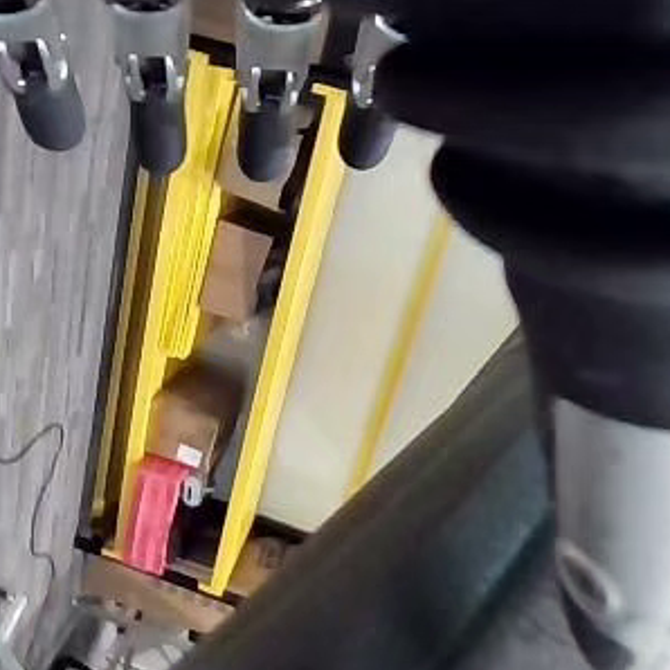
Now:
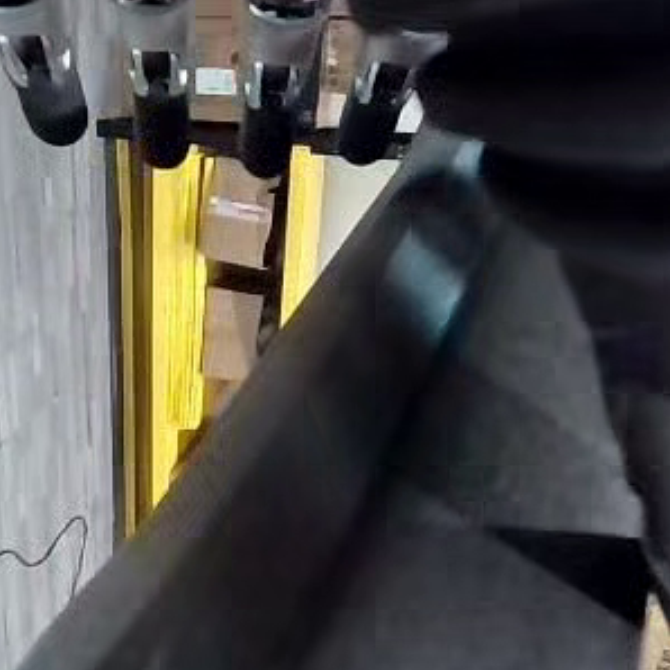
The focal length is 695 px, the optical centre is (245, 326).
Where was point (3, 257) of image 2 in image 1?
[18, 152]
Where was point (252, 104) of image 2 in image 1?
on the gripper
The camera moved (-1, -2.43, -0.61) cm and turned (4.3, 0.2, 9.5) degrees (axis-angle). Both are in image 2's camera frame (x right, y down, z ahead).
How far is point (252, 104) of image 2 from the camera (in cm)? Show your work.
Match in image 1: it moves with the camera, so can't triangulate
Depth by eye ~ 20.1 cm
